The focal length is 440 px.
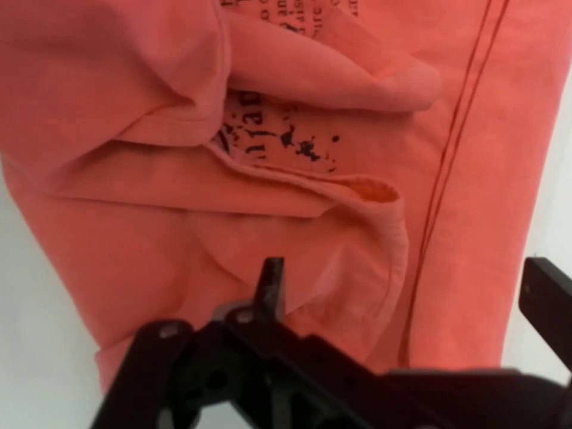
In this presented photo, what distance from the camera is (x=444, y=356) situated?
237mm

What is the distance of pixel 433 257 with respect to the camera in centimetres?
23.5

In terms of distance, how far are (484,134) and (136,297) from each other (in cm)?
20.3

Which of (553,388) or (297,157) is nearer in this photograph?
(553,388)

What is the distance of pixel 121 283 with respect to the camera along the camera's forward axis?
9.41 inches

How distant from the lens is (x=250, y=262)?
23.4cm

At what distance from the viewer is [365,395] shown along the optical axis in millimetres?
79

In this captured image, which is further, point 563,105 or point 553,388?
point 563,105

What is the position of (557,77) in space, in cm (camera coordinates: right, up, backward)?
(13.3, 6.7, -20.5)

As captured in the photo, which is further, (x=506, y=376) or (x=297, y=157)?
(x=297, y=157)

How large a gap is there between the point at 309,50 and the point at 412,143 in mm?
77

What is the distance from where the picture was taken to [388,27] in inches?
8.30

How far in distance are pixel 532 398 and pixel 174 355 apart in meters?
0.08

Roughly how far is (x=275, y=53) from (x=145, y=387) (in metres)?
0.15

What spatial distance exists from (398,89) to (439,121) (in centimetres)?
4.1

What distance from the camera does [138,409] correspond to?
0.09 m

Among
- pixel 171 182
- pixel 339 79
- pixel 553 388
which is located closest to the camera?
pixel 553 388

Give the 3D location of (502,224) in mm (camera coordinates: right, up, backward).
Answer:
(116, -6, -227)

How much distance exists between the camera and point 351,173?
23.4 centimetres

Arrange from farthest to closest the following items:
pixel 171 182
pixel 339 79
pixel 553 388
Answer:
pixel 171 182 > pixel 339 79 > pixel 553 388

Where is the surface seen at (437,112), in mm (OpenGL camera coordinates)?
(78, 53, -222)

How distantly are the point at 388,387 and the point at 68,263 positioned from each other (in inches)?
8.08

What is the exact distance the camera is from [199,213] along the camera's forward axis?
0.24 m
